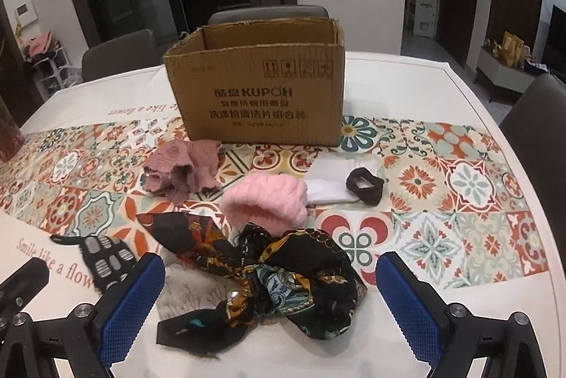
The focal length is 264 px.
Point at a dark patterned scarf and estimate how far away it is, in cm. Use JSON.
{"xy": [279, 286], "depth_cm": 19.6}
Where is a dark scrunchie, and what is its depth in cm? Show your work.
Location: (364, 185)
Edges: (348, 175), (382, 196)
Apparent span = sqrt((382 - 348)^2 + (196 - 175)^2) = 40 px
Real span ≈ 4.6 cm
Depth = focal length * real span / apparent span = 264 * 4.6 / 40 = 30.4 cm
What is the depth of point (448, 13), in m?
2.136
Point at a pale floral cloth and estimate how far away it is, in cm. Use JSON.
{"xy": [189, 290], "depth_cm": 22.6}
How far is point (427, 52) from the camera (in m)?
2.332
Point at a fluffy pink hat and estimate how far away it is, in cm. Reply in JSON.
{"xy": [266, 202], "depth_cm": 24.9}
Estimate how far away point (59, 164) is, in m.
0.434
